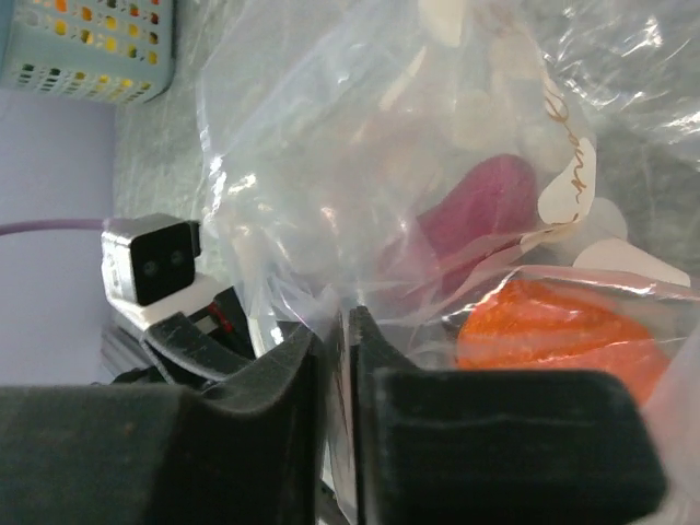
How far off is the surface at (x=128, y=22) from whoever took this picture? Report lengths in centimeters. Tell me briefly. Estimated at 47.4 cm.
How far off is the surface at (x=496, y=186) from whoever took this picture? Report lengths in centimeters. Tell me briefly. Estimated at 19.8 cm.
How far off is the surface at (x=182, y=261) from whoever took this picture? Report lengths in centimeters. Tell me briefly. Estimated at 23.4 cm.
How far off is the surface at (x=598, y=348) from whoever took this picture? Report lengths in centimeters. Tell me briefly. Estimated at 15.6 cm.
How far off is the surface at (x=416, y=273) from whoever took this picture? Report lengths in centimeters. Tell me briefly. Estimated at 21.1 cm.
